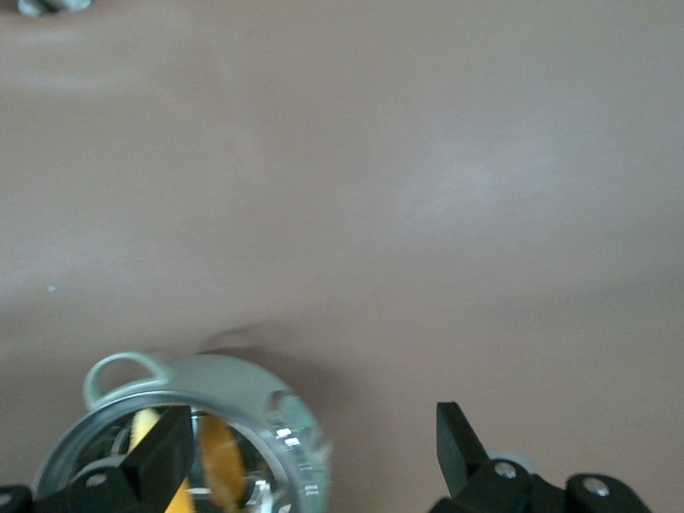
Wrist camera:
Would the gripper still be short of the pot at (294, 433) after advancing 4.5 inches in the direction it points?
Answer: Yes.
How much space is there between your fingertips and the corn at (220, 461)? Report lengths in inches. Leave out the unit.
Answer: 11
From the hand camera, give the pot at (294, 433)'s vertical offset from the gripper centerline. Report lengths in inches.
Answer: down: 5
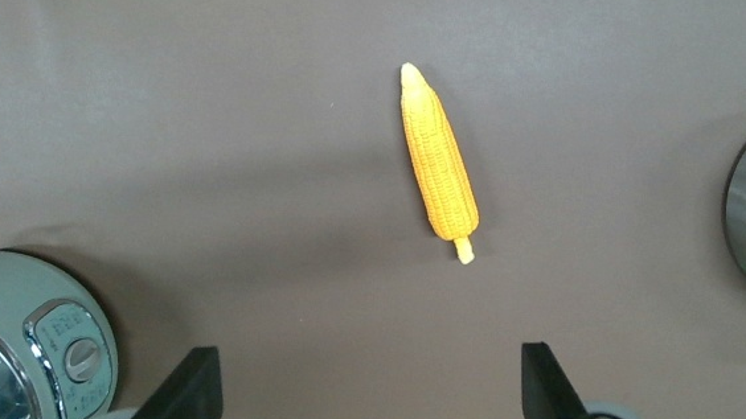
Would the gripper still be short of the corn after advancing 30 inches in the direction it points?
Answer: No.
How much space is there between your fingertips and the pot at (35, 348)? Report lengths in inches. Leave out the unit.
Answer: 18
